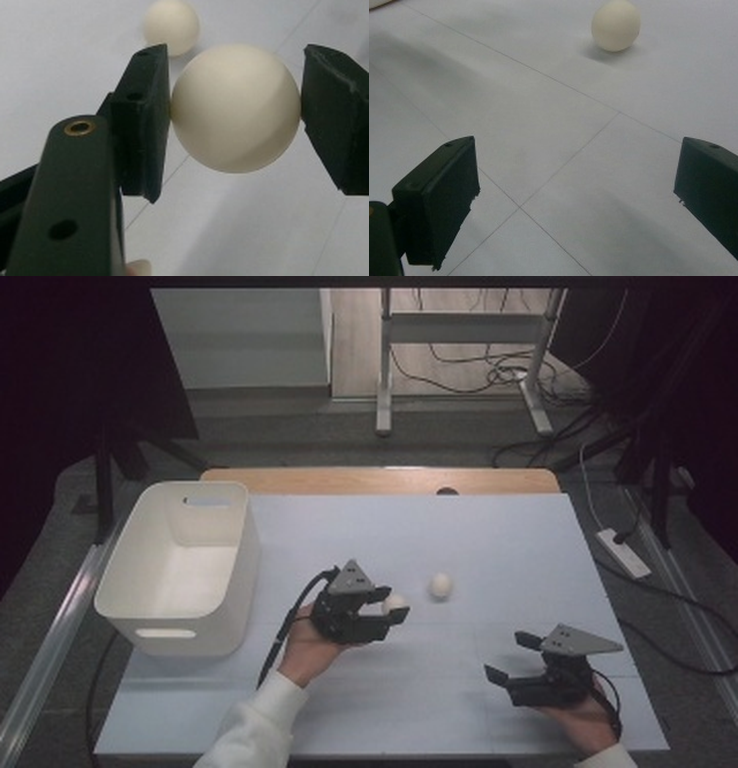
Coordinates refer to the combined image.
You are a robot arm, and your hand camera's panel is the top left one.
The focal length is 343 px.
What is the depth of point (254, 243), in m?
0.182
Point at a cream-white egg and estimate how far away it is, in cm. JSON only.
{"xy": [235, 107], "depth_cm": 9.5}
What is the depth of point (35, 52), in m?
0.238
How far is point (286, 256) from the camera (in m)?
0.180
